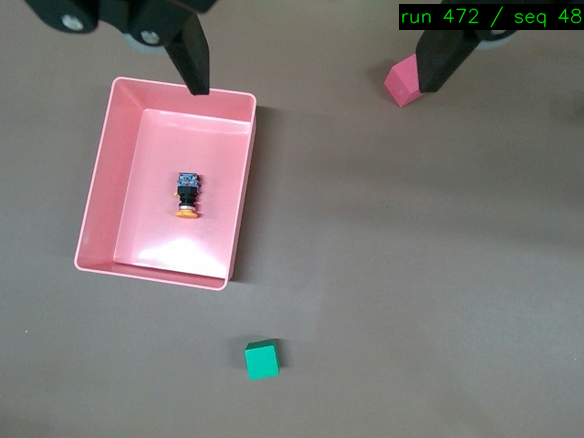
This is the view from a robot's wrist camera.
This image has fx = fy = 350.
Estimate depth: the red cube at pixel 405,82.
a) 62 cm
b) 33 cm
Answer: a) 62 cm
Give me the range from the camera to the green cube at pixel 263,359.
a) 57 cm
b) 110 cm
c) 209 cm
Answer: a) 57 cm
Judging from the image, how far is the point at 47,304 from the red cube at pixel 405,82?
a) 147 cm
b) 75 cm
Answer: b) 75 cm
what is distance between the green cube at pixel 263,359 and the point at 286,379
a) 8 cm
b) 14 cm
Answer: a) 8 cm
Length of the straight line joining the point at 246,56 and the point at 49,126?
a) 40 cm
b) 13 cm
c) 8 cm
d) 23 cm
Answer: a) 40 cm
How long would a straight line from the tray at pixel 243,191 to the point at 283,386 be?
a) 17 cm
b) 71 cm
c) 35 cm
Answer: c) 35 cm
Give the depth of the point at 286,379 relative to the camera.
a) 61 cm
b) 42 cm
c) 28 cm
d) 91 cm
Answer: a) 61 cm
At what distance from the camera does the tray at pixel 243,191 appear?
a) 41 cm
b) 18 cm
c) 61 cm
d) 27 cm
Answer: c) 61 cm
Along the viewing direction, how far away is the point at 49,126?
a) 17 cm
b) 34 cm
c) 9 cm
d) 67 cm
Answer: d) 67 cm
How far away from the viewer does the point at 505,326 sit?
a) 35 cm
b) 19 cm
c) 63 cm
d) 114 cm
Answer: c) 63 cm
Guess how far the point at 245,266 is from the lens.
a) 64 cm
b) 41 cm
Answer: a) 64 cm
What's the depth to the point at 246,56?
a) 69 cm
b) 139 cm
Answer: a) 69 cm
